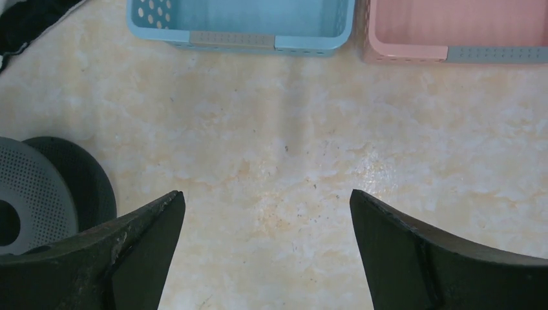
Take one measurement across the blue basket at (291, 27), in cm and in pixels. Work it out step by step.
Actual size ≈ 20.4 cm
Edges: (129, 28), (351, 28)
Size in the image = 351 − 129 = 222 px
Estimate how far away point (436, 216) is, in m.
0.320
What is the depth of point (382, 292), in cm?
10.7
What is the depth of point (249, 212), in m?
0.348
